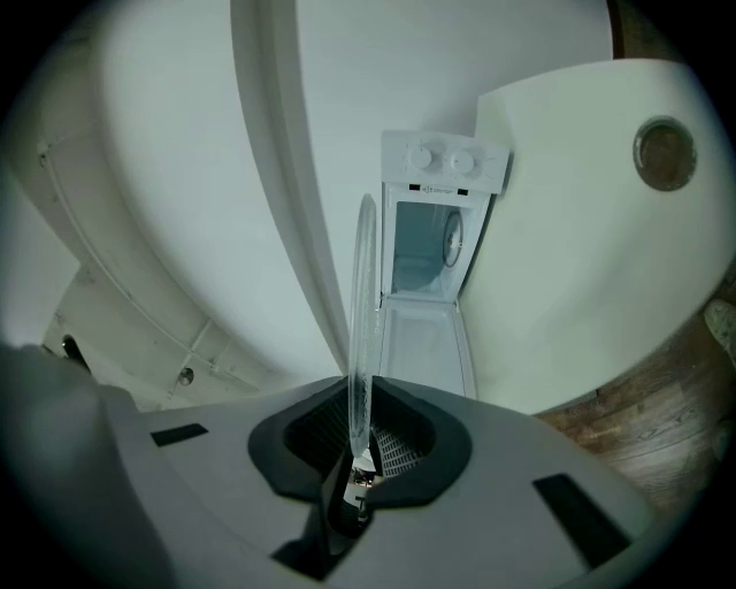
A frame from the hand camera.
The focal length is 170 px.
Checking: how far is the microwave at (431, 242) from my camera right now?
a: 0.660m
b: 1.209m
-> a: 0.660m
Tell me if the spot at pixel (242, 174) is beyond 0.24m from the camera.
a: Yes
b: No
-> a: Yes
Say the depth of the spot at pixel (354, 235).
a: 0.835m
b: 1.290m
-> a: 0.835m
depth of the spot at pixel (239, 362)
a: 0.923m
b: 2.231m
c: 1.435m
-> b: 2.231m
